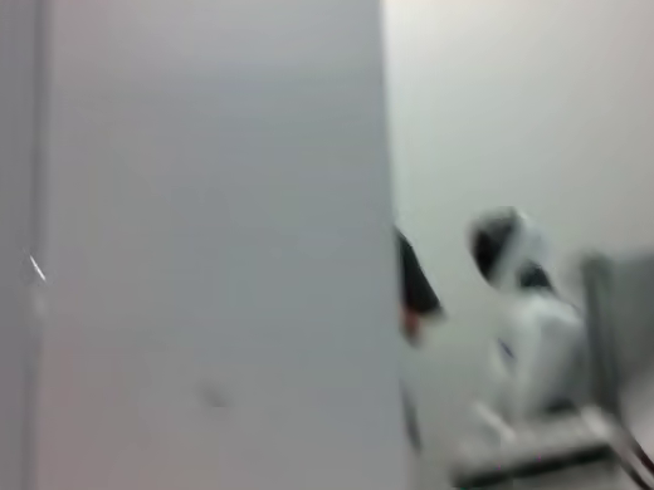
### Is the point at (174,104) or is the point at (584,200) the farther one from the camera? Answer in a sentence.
Looking at the point at (174,104) and the point at (584,200), the one further back is the point at (584,200).

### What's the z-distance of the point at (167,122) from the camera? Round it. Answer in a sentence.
Measured from the camera, the point at (167,122) is 33 inches away.

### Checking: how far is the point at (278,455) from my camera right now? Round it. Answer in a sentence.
The z-distance from the camera to the point at (278,455) is 31 inches.

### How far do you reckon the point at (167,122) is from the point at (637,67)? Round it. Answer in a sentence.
A straight line from the point at (167,122) to the point at (637,67) would be 87 inches long.

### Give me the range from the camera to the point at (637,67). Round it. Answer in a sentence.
The image puts the point at (637,67) at a depth of 103 inches.

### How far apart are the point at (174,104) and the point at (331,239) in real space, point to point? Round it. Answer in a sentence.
The point at (174,104) and the point at (331,239) sit about 9 inches from each other.

